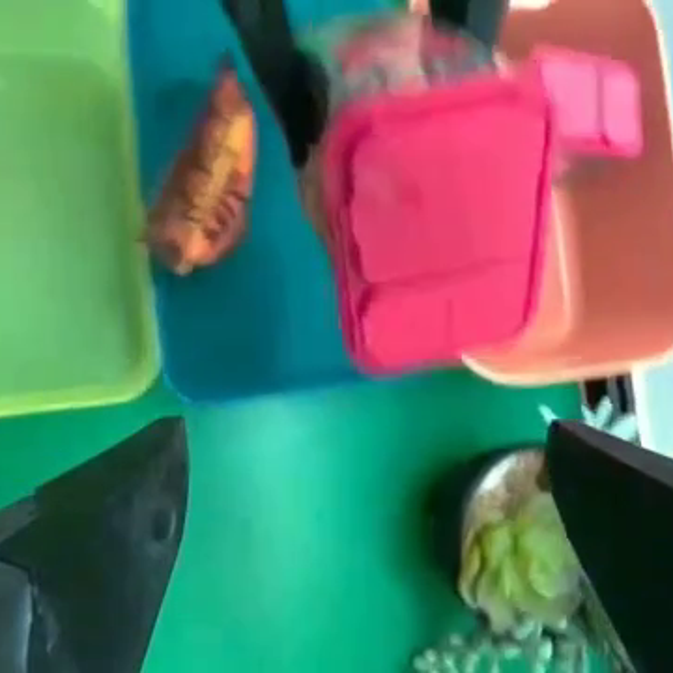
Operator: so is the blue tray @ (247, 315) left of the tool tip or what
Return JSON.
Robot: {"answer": true}
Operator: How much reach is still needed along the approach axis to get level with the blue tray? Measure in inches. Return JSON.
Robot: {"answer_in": 8.5}
